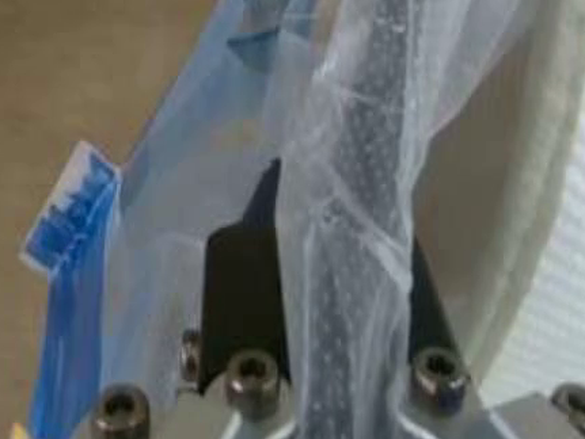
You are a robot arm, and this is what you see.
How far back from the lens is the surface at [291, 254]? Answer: Around 4.2 inches
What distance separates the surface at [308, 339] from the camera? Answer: Around 3.9 inches
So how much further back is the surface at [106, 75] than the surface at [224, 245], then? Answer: Around 17.5 inches
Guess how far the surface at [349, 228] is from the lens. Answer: Around 4.2 inches
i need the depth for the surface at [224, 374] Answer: Around 3.9 inches
